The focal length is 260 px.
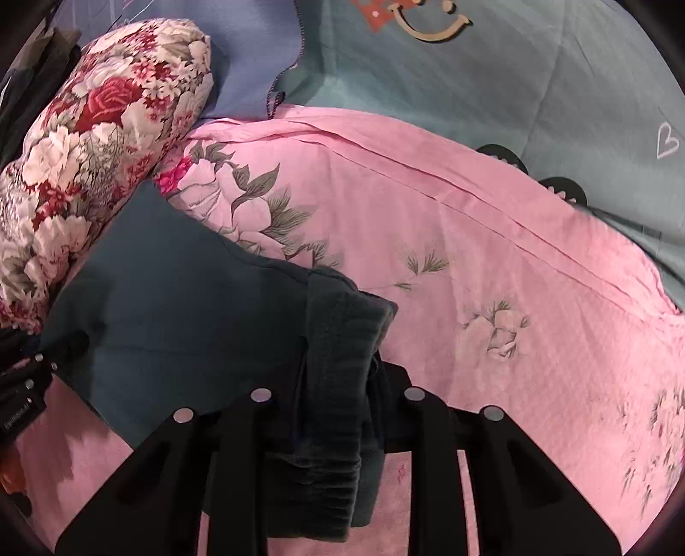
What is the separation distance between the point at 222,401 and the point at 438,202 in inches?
8.09

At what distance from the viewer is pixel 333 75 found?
267 millimetres

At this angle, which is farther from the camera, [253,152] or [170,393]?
[253,152]

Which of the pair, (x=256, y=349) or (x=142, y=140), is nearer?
(x=256, y=349)

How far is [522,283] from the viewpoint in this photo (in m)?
0.166

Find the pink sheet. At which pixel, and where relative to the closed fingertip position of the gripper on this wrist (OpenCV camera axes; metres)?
(492, 265), offset (0.113, -0.046, 0.045)

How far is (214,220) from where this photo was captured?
0.194 meters

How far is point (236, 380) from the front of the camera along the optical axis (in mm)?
114

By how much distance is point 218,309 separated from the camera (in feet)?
0.422

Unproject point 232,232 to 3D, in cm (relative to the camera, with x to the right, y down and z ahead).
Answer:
(-8.0, -3.5, 18.8)

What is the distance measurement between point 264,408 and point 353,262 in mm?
120

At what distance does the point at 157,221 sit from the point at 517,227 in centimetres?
28.6

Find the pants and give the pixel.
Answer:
(180, 308)

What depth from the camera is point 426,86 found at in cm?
22.1

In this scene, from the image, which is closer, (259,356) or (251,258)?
(259,356)

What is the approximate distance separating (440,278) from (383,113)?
21.5 cm

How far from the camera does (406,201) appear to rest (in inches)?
7.95

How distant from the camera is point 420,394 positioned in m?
0.075

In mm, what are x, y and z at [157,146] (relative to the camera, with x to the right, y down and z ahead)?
(-203, -148, 218)
